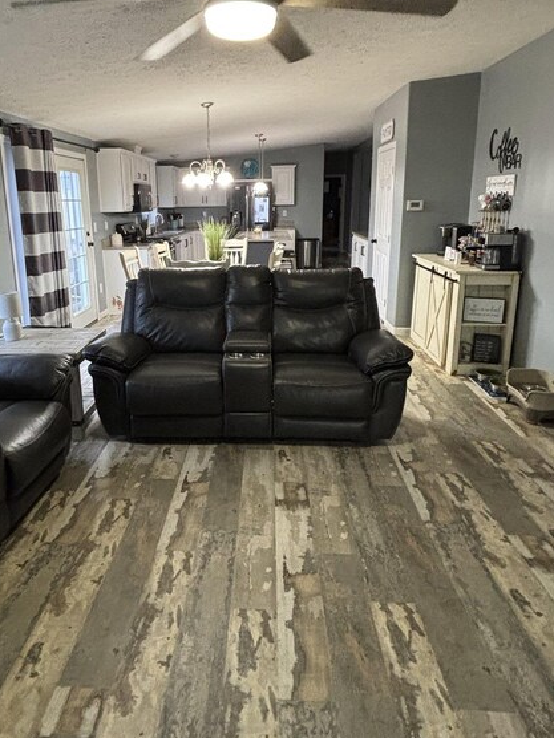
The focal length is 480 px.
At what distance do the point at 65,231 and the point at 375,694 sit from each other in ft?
15.4

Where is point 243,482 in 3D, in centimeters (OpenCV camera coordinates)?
(-19, 57, 256)

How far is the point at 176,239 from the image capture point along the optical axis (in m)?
7.47

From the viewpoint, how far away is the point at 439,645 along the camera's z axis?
68.2 inches

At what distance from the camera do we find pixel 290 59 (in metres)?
2.10

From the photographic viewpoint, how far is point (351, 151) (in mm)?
10413

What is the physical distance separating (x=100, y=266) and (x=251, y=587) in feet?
16.1

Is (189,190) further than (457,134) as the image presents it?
Yes

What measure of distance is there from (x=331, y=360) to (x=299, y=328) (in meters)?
0.34

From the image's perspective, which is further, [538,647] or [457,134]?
[457,134]

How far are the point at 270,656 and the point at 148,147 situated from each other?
665 centimetres

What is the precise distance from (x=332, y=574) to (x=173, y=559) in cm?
64

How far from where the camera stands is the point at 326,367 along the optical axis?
2.95 metres

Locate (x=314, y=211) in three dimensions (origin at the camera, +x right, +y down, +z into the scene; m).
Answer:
(0.67, -3.00, 8.72)

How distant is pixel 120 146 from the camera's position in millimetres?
5755

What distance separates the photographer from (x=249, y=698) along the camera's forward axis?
4.99 feet

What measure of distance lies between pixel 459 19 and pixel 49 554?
353cm

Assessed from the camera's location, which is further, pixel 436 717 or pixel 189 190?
pixel 189 190

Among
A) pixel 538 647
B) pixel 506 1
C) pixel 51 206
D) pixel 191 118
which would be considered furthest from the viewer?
pixel 191 118

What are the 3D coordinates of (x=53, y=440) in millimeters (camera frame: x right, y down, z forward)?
(-1088, 331, 2259)

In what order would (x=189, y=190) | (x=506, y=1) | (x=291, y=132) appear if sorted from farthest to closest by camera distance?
1. (x=189, y=190)
2. (x=291, y=132)
3. (x=506, y=1)

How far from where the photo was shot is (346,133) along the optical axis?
7.29 m

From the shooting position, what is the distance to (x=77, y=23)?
1976 millimetres
